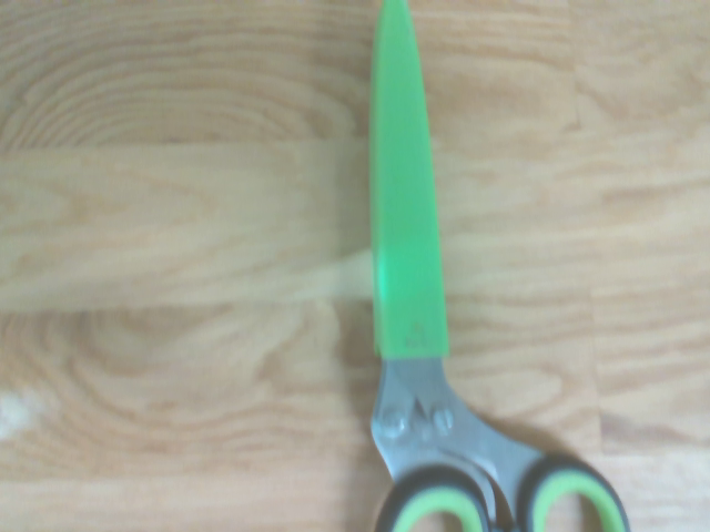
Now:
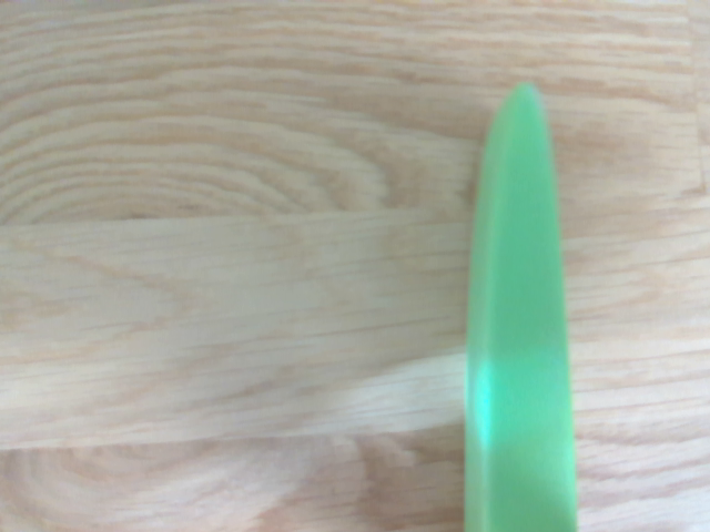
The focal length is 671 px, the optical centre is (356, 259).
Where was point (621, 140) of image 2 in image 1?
[522, 91]
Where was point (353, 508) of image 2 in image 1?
[330, 352]
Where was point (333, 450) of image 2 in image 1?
[316, 310]
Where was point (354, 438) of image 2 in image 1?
[331, 303]
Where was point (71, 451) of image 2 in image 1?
[128, 310]
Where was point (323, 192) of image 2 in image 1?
[309, 126]
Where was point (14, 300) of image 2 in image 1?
[84, 202]
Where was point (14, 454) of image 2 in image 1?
[85, 314]
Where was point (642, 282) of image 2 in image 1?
[535, 192]
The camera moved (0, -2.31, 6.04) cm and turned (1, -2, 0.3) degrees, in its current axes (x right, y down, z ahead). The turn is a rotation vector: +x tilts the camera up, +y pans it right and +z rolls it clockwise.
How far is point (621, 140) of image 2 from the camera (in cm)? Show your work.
In image 1: (522, 91)
Lens distortion: small
Without the rotation = (522, 91) rotated by (-1, 2, -0.3) degrees = (545, 101)
Parallax in x = 545 - 621 = -76 px
Pixels from centre = 545 - 356 = 189 px
Depth = (focal length × move right - pixels from centre × move ahead) / parallax = (671 × 0 - 189 × 6.04) / (-76) = (0 - 1141.56) / (-76) = -1141.56 / (-76) = 15.0 cm
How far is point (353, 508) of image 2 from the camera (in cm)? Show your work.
In image 1: (330, 352)
Lens distortion: small
Without the rotation = (330, 352) rotated by (-1, 2, -0.3) degrees = (354, 364)
Parallax in y = 364 - 508 = -144 px
Pixels from centre = 364 - 259 = 105 px
Depth = (focal length × move down - pixels from centre × move ahead) / parallax = (671 × (-2.31) - 105 × 6.04) / (-144) = (-1550.01 - 634.2) / (-144) = -2184.21 / (-144) = 15.2 cm
